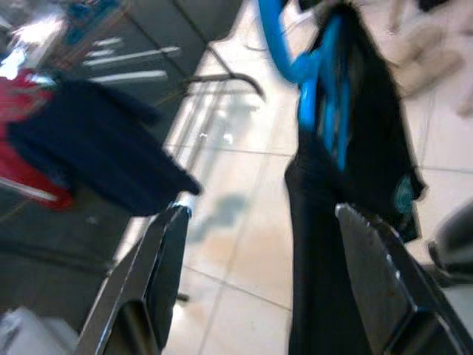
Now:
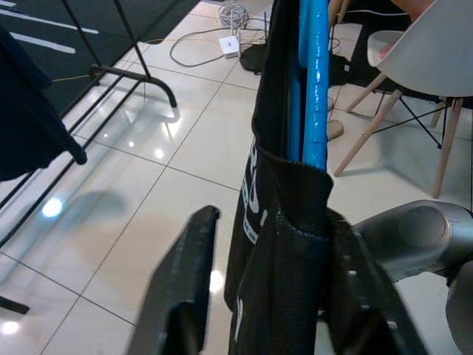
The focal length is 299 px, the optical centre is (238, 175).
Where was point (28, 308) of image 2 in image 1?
[188, 297]
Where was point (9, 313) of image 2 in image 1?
[177, 302]
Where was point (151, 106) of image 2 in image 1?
[239, 100]
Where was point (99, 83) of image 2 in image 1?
[190, 94]
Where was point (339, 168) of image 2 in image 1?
[465, 106]
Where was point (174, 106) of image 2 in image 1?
[262, 94]
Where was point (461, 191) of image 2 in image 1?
out of view
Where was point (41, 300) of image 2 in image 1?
[195, 290]
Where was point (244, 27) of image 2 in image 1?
out of view
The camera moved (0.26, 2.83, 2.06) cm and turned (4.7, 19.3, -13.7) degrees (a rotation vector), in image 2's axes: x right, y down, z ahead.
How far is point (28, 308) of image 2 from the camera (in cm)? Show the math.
In image 1: (188, 297)
Lens distortion: small
Without the rotation = (188, 297) rotated by (-4.7, -19.3, 13.7) degrees = (32, 315)
Disparity in y = 315 − 308 = 7 px, too small to triangulate
Estimated depth ≈ 92.2 cm
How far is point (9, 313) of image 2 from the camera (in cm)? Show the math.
In image 1: (177, 302)
Lens distortion: small
Without the rotation = (177, 302) rotated by (-4.7, -19.3, 13.7) degrees = (15, 320)
Disparity in y = 320 − 313 = 7 px, too small to triangulate
Estimated depth ≈ 91.6 cm
